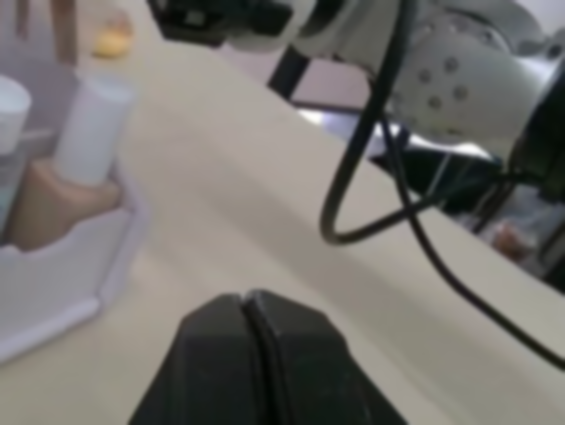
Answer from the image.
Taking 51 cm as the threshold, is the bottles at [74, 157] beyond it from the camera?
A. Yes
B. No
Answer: B
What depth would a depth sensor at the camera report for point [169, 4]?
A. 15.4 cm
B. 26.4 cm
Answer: B
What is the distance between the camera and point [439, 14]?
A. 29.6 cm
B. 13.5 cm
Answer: A
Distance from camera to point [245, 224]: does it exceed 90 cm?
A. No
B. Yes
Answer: A
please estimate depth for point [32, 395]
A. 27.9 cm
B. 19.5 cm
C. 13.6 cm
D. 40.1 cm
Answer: A
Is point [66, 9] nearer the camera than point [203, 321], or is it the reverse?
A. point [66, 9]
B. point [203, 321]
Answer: B
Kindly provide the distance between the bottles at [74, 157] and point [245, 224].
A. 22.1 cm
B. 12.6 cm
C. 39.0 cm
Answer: A
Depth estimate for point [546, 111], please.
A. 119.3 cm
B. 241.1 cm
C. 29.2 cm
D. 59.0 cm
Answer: C
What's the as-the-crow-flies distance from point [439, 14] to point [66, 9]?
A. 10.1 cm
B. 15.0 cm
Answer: B
